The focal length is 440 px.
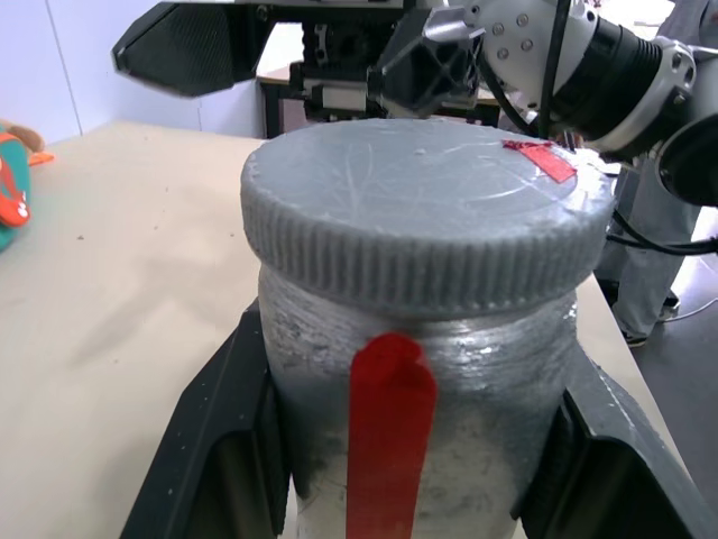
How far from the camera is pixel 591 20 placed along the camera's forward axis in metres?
0.220

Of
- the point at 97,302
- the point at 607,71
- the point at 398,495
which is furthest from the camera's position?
the point at 97,302

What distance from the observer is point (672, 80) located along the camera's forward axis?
22.7 cm

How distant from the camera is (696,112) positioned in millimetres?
229

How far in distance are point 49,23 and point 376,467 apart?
31.50 inches

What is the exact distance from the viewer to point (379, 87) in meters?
0.105

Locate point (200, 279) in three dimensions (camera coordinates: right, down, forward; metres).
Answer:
(-0.127, 0.006, 0.353)

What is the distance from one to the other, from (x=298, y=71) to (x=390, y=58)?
0.254 ft

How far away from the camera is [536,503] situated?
0.067 m

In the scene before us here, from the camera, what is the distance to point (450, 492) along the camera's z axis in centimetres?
6.1

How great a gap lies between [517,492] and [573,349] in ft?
0.075

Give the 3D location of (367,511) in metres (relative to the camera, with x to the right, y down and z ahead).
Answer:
(0.001, 0.035, 0.063)

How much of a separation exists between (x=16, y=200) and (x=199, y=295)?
199 mm

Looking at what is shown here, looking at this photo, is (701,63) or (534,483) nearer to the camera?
(534,483)

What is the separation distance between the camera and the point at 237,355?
0.068 meters

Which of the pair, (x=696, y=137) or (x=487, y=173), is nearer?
(x=487, y=173)

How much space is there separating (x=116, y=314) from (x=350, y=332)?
0.309 meters

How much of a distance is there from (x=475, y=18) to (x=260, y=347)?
0.229 m

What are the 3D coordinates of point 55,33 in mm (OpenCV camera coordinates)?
(-432, -339, 621)

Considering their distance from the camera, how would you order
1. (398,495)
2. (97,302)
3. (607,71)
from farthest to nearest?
(97,302) > (607,71) > (398,495)

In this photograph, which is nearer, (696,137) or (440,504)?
(440,504)

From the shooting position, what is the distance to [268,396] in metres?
0.063

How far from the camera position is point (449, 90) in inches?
4.94
